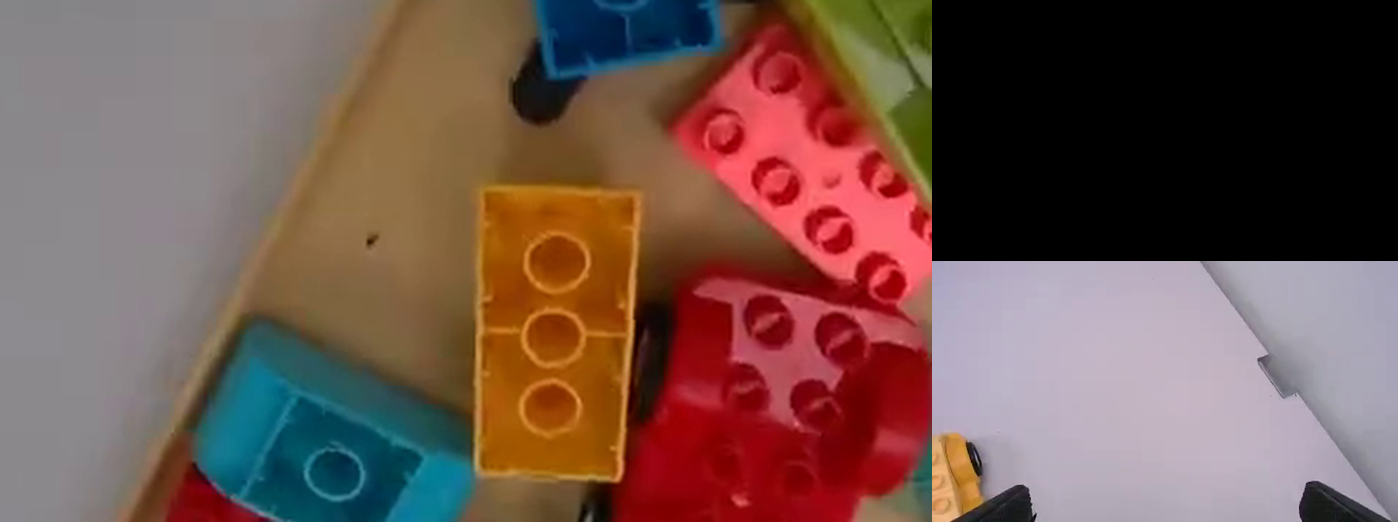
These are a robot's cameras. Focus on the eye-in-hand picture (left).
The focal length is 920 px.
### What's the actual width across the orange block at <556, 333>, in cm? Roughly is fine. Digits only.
3

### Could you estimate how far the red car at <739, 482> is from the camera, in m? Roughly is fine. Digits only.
0.20

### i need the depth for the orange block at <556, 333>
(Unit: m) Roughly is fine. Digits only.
0.20

